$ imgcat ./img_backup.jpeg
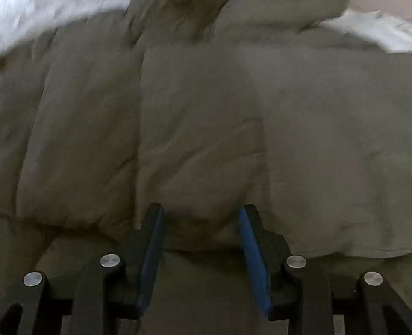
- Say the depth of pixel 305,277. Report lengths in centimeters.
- About 7.2 centimetres
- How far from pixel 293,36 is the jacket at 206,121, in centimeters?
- About 16.4 centimetres
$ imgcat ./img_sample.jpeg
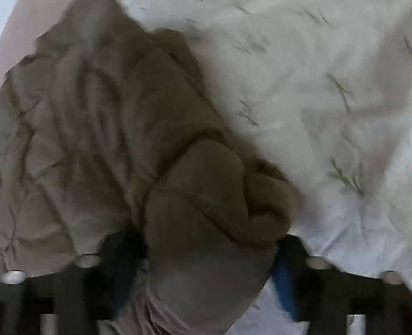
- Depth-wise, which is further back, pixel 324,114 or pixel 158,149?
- Pixel 324,114
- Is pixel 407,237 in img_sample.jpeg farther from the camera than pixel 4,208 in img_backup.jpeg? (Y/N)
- N
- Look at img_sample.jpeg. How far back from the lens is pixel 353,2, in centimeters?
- About 12.6 centimetres
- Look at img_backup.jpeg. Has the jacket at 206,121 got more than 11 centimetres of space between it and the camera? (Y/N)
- Y
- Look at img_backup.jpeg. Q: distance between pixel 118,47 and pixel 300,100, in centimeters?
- About 17.2 centimetres
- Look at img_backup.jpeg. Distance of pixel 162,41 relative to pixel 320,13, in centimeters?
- About 18.5 centimetres
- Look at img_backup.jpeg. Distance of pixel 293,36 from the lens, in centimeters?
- About 23.8 centimetres
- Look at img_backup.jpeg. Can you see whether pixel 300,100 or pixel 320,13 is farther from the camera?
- Pixel 320,13
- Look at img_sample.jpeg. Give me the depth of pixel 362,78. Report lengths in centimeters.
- About 11.9 centimetres
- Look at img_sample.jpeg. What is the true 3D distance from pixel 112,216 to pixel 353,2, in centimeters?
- About 19.3 centimetres
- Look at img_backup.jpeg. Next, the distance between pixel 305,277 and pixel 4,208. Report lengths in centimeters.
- About 16.9 centimetres
